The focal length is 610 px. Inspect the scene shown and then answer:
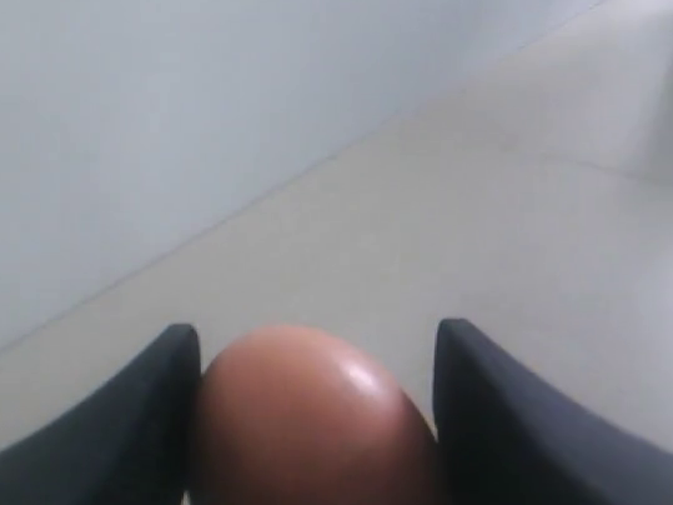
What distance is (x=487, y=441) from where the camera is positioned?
8.9 cm

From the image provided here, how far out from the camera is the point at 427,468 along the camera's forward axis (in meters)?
0.10

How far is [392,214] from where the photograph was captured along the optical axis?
52.9 centimetres

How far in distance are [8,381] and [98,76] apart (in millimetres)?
195

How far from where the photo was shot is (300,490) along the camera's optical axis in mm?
91

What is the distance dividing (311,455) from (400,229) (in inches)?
16.60

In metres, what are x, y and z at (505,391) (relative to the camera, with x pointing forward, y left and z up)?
(0.091, -0.024, -0.020)

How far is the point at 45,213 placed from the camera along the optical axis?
1.289ft

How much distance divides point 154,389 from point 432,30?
27.43 inches

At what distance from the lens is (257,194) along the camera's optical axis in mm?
556

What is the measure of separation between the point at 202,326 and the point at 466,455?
1.070ft

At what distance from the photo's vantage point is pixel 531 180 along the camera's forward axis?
582mm

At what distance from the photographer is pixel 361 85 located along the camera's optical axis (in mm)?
637

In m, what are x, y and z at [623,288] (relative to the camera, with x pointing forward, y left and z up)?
(0.445, -0.202, -0.025)

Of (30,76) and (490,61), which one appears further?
(490,61)

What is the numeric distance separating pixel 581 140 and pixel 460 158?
0.457ft

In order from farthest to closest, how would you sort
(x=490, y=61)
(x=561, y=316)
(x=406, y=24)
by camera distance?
1. (x=490, y=61)
2. (x=406, y=24)
3. (x=561, y=316)

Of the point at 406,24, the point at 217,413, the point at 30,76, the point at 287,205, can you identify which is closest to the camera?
the point at 217,413

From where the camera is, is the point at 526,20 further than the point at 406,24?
Yes

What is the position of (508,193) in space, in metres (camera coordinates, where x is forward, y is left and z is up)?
(0.561, -0.156, 0.054)

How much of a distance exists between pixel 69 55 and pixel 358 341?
25.2 cm

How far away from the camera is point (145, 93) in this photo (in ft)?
1.40

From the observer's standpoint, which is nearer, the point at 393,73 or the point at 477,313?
the point at 477,313
